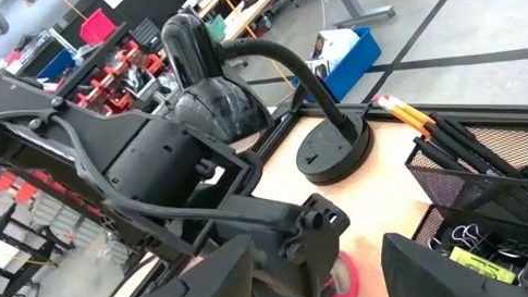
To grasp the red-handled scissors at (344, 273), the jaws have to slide right.
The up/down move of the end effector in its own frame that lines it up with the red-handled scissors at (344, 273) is 16.5 centimetres down.
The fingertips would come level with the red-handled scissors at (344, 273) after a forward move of 22.8 centimetres.
